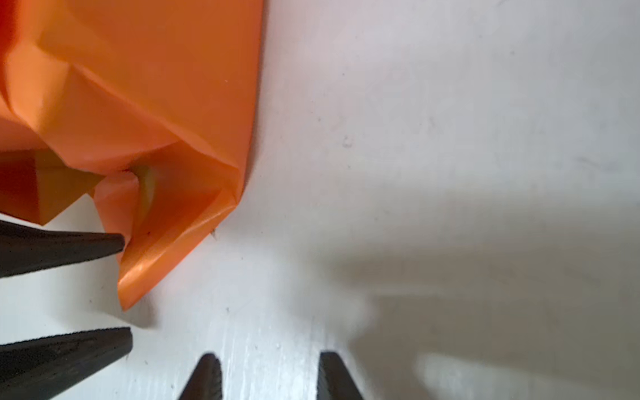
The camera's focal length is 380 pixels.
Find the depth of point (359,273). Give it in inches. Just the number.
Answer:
4
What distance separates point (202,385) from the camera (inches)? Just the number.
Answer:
3
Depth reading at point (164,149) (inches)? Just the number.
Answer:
4
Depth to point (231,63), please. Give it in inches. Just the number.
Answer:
4
